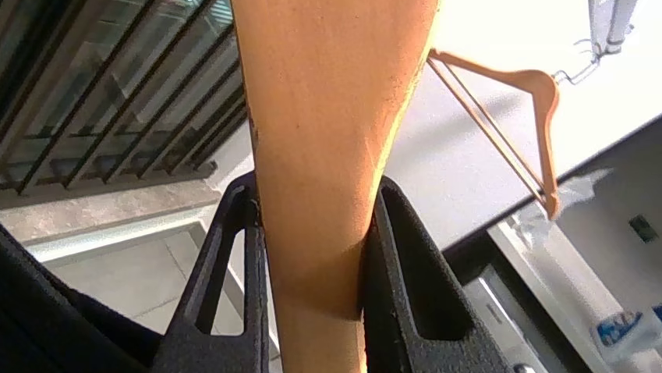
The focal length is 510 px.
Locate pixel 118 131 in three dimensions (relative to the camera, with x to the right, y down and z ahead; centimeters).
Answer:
(-54.5, -14.2, 124.0)

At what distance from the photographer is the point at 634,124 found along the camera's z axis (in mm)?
1303

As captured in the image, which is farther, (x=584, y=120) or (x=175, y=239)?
(x=175, y=239)

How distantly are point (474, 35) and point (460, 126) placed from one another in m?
0.241

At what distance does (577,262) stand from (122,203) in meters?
1.695

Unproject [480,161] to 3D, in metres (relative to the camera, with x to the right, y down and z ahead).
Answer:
(0.409, -0.069, 1.459)

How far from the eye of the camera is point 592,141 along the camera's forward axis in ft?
4.399

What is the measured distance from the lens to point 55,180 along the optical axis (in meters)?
1.246

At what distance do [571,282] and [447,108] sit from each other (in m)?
0.875

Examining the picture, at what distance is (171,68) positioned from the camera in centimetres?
117.3

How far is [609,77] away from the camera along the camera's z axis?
1299 millimetres

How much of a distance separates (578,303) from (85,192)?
5.375 ft

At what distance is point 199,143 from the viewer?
1.597m

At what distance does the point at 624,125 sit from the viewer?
1311mm

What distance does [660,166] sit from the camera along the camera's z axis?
78.09 inches

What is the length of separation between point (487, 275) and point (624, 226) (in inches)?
29.37

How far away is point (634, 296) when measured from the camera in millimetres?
2087

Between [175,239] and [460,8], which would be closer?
[460,8]

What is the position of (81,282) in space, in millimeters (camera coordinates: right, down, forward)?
(-796, 304, 1513)

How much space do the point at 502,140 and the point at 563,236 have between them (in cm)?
99.6
